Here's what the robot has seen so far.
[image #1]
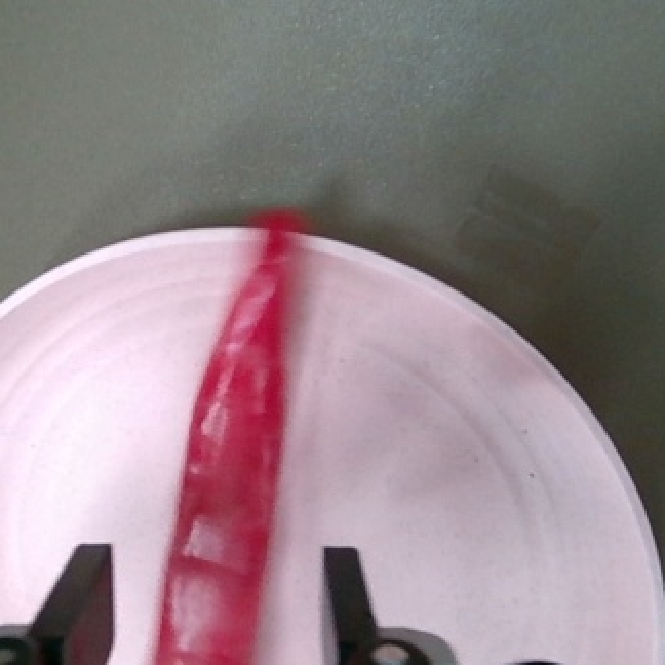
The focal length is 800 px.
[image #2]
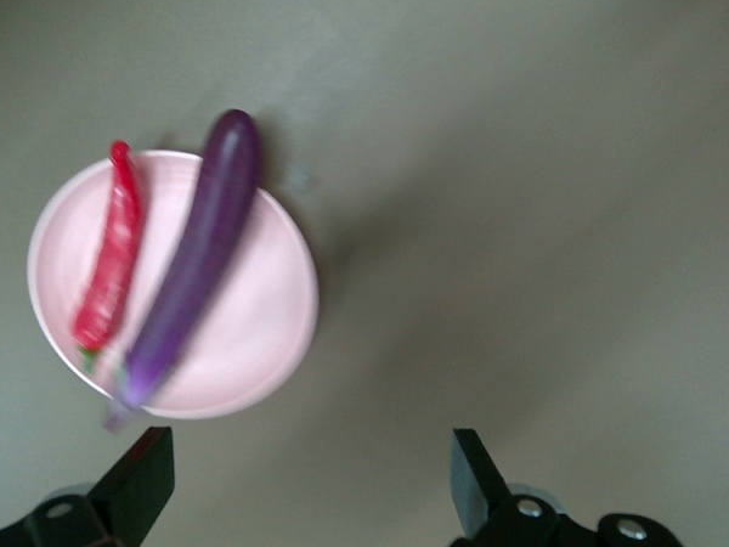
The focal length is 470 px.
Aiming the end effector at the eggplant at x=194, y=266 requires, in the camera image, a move up.
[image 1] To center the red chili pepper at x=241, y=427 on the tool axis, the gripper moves 4 millimeters right and 24 millimeters up.
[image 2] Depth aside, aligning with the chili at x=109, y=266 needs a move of 154 millimeters left and 43 millimeters up.
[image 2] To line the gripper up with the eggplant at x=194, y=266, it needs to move 88 millimeters left.
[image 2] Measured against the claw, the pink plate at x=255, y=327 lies left.
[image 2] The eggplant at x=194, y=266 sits 310 millimeters from the camera.
